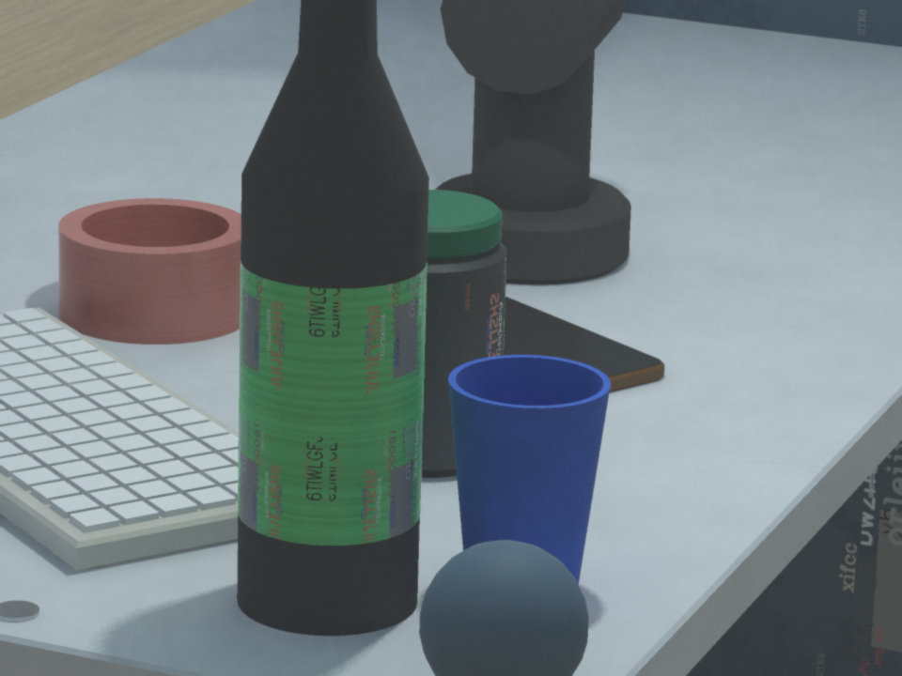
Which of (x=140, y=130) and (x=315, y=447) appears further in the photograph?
(x=140, y=130)

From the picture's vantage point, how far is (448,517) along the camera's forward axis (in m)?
1.669

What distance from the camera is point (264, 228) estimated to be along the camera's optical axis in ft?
4.901

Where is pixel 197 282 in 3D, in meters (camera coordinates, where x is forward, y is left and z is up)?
(1.882, 0.127, 0.028)

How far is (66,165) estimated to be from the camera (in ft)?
7.193

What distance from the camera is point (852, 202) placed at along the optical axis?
7.106 feet

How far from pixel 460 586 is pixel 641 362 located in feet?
1.406

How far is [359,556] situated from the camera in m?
1.529

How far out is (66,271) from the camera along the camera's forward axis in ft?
6.235

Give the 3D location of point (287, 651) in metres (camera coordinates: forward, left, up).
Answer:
(1.521, 0.066, -0.128)

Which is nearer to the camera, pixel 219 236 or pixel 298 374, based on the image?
pixel 298 374

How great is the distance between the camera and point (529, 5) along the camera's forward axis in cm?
195.6

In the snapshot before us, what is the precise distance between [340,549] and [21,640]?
136 millimetres

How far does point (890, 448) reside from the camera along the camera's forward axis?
72.70 inches

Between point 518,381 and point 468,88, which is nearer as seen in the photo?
point 518,381

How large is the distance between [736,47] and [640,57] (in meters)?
0.075

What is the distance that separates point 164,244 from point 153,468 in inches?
12.20
